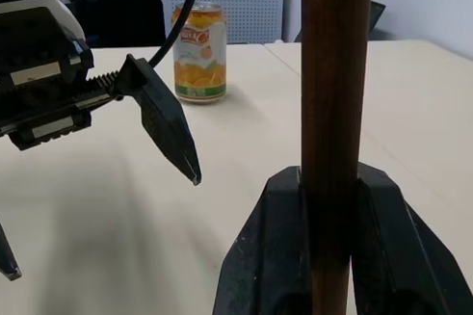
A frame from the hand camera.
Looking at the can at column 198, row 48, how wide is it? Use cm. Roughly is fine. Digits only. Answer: 6
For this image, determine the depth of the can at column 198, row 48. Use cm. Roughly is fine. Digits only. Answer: 42
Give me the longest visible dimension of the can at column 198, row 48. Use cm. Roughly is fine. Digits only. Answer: 11
